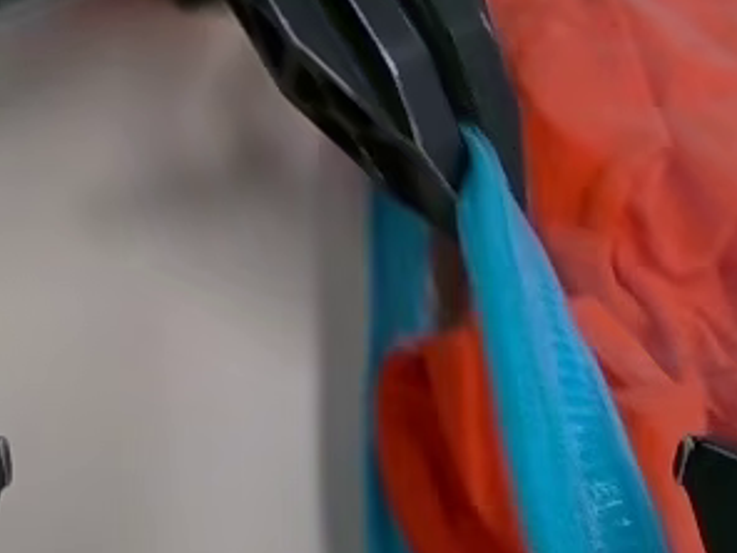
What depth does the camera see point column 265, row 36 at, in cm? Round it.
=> 16
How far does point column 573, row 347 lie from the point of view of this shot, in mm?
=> 122
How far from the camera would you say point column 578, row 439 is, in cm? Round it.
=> 11
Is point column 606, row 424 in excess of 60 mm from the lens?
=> Yes
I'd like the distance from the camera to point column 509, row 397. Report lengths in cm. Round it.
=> 12
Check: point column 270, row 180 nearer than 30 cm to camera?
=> Yes
